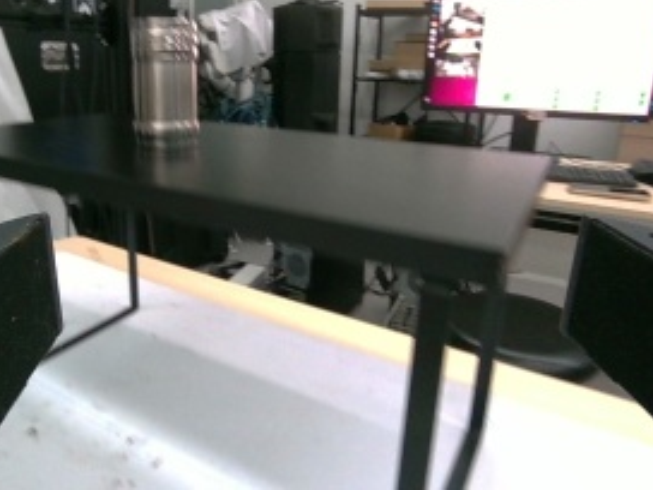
* **object width the can:** 4 centimeters
* **the can longest visible dimension:** 7 centimeters
* **camera depth of the can:** 32 centimeters
